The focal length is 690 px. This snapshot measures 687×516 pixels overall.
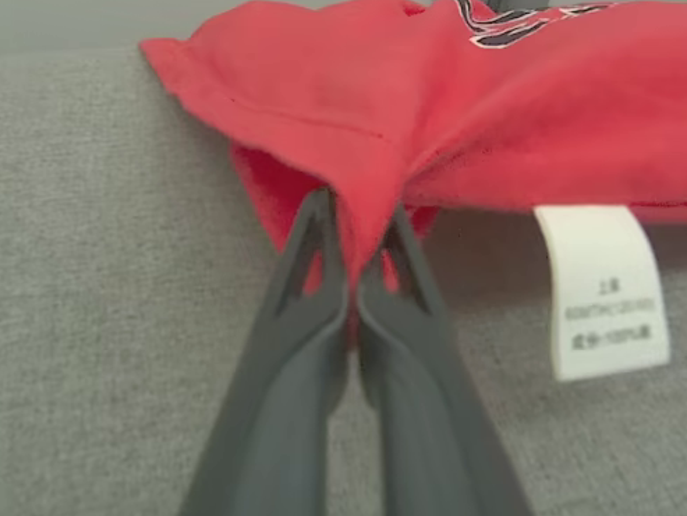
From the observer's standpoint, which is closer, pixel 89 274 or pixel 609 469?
pixel 609 469

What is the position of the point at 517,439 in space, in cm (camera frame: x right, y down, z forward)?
(3.9, 4.1, 15.9)

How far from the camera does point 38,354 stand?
16.7 centimetres

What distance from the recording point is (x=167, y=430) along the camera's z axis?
0.156 m

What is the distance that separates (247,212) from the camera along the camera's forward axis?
20.0 centimetres

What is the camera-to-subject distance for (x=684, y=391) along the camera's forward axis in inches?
6.65

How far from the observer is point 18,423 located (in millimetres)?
156

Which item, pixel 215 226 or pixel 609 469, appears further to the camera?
pixel 215 226

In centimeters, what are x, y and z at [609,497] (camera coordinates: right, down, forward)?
(5.7, 5.1, 15.2)

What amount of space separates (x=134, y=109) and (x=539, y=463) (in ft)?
0.555

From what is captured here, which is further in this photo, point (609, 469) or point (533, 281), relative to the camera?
point (533, 281)

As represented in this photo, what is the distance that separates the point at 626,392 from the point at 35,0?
506mm

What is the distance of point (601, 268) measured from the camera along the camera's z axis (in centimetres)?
12.6

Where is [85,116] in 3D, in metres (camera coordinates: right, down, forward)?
(-0.088, -0.048, 0.230)

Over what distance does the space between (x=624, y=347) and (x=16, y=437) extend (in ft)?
0.417

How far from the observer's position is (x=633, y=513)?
5.91 inches

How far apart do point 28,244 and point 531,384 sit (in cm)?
13.7

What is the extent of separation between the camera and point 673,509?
5.95 inches

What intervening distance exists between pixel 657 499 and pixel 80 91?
217 mm

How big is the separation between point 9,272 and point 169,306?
45 millimetres

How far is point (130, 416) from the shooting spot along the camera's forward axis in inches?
6.23
